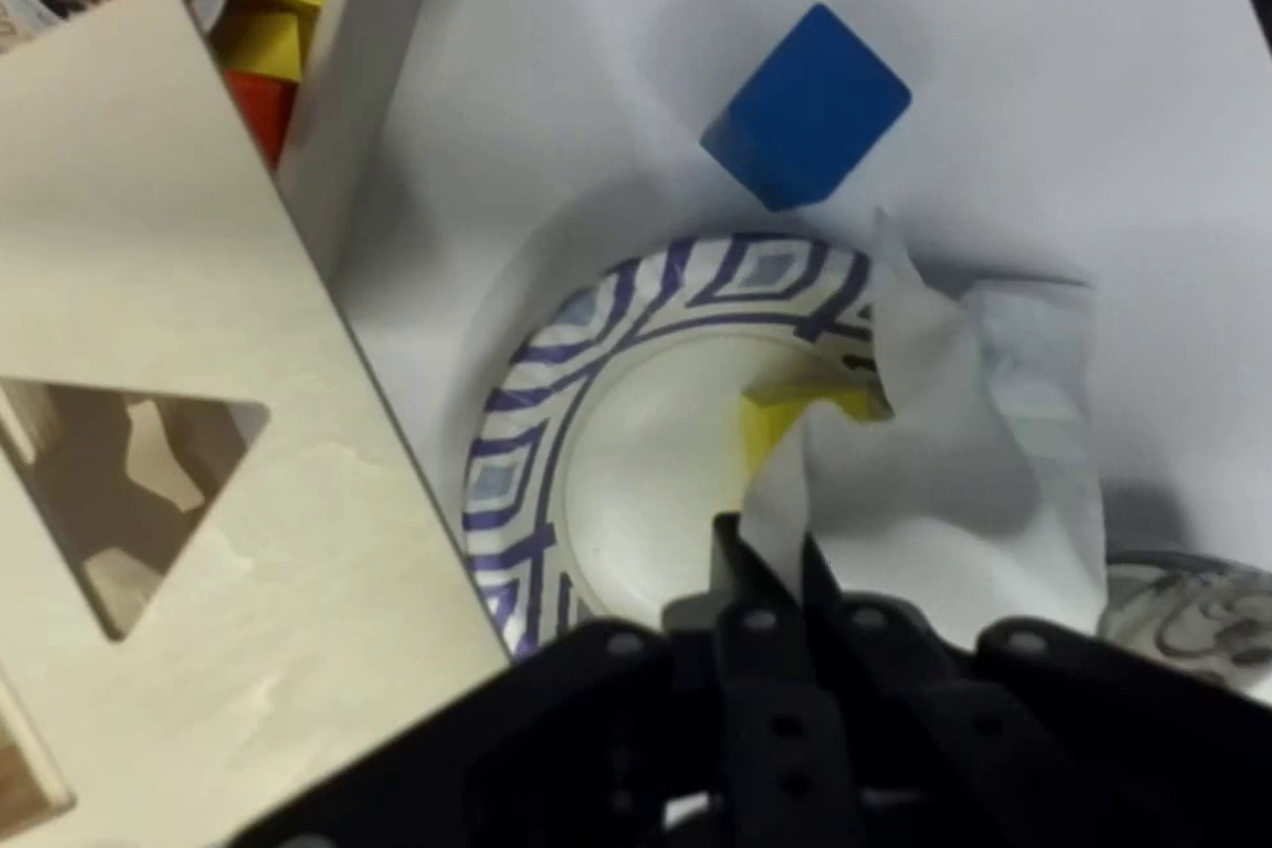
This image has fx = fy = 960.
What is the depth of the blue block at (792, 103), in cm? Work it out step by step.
True span ≈ 3.2 cm
Endpoints: (756, 71), (857, 162)
Span in pixels = sqrt((857 - 756)^2 + (162 - 71)^2) = 136 px
Depth = focal length * true span / span in pixels = 960 * 3.2 / 136 = 22.6 cm
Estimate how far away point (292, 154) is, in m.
0.216
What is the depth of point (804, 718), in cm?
9.9
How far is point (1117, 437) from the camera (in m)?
0.290
